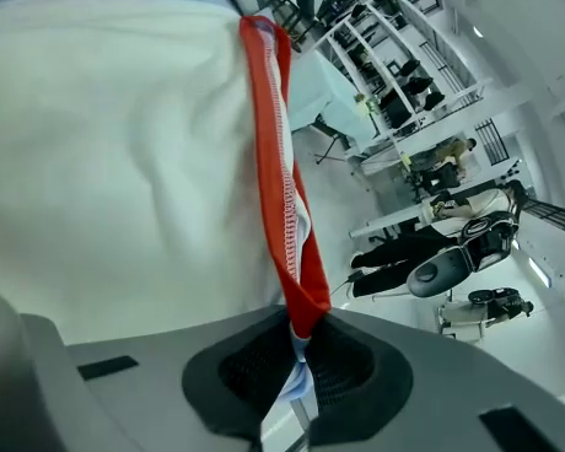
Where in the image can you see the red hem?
(279, 176)

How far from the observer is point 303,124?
1.161 meters

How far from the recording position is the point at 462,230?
893mm

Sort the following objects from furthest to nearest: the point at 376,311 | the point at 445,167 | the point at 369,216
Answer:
the point at 445,167, the point at 369,216, the point at 376,311

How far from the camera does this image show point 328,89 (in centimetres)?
97.7

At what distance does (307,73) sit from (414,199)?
3789 millimetres

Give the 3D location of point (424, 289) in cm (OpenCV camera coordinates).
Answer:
(96.7, 45.7, 103.7)

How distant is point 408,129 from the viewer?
198.7 centimetres

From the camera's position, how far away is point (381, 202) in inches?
105.92

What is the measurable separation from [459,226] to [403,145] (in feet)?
5.559

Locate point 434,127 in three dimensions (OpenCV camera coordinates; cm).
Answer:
(195.9, -129.0, 175.2)

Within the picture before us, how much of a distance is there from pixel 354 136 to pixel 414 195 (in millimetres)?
3307

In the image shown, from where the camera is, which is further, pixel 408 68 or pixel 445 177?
pixel 445 177

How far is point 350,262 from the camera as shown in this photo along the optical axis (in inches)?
66.73

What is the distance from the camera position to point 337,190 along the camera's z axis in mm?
1913

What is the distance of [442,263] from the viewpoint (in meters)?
0.948

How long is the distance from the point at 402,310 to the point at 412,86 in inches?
113.62

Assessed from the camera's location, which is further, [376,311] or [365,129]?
[376,311]
